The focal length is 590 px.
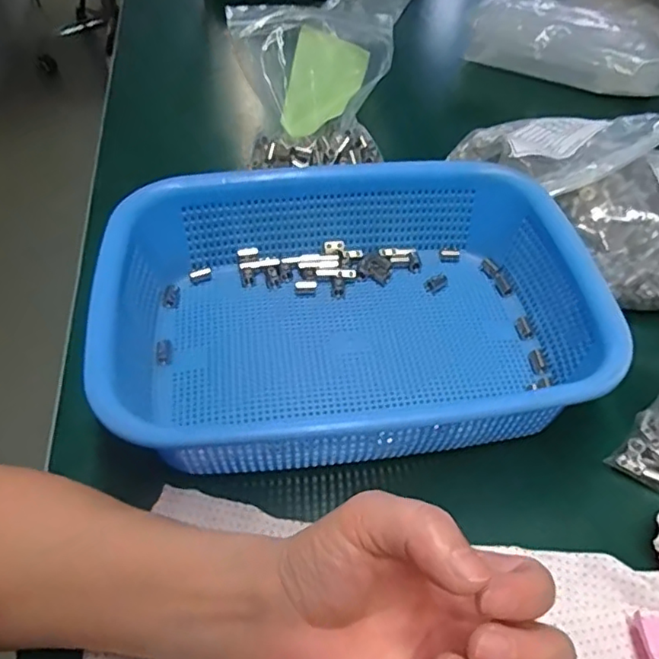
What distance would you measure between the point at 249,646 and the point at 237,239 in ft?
0.940

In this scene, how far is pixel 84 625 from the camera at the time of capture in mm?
240

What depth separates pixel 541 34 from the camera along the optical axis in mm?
617

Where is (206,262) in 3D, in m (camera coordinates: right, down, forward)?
(-0.089, -0.048, 0.433)

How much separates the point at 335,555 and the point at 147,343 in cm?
21.3

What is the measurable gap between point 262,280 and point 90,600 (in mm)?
241

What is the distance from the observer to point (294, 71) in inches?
20.11

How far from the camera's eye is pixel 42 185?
254.8 cm

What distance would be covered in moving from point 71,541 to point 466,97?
2.236 ft

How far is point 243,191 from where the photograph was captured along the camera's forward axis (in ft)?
1.315

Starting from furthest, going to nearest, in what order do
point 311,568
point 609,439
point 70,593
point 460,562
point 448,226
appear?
point 448,226
point 609,439
point 70,593
point 311,568
point 460,562

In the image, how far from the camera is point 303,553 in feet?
0.669

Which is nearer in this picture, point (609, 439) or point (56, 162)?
point (609, 439)

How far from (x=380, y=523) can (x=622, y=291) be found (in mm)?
303

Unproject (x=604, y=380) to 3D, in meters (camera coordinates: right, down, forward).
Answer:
(0.139, 0.026, 0.291)

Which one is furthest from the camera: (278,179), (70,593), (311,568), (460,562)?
(278,179)

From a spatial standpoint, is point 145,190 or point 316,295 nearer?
point 145,190

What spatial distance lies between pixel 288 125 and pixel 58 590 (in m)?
0.395

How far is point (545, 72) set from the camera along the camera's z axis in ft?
2.093

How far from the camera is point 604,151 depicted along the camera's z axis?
448 mm

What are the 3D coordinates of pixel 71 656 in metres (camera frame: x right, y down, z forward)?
(-0.117, 0.148, 0.265)

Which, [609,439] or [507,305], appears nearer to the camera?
[609,439]

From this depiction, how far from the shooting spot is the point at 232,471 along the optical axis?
32.4 cm
